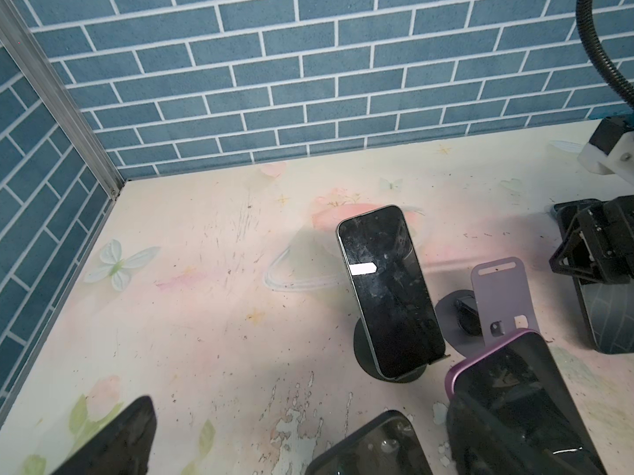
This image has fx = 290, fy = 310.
Q: If the purple-cased phone at pixel (518, 333) and the dark phone at pixel (375, 241) swapped places, would the purple-cased phone at pixel (518, 333) end up farther right in the picture?
A: no
Q: In the camera image, which way does the gripper travel when it goes straight from the dark phone at pixel (375, 241) over to the purple-cased phone at pixel (518, 333): right or left?
A: right
Q: Is `depth(the dark phone at pixel (375, 241)) - depth(the purple-edged phone at pixel (510, 384))` positive or negative?
A: positive
Q: Sorting the image centre and the purple-edged phone at pixel (510, 384) by x descending, which comes first, the centre or the object?
A: the object
Q: Which of the purple-cased phone at pixel (518, 333) or the dark phone at pixel (375, 241) could a straight wire from the camera reach using the shorter length?
A: the purple-cased phone
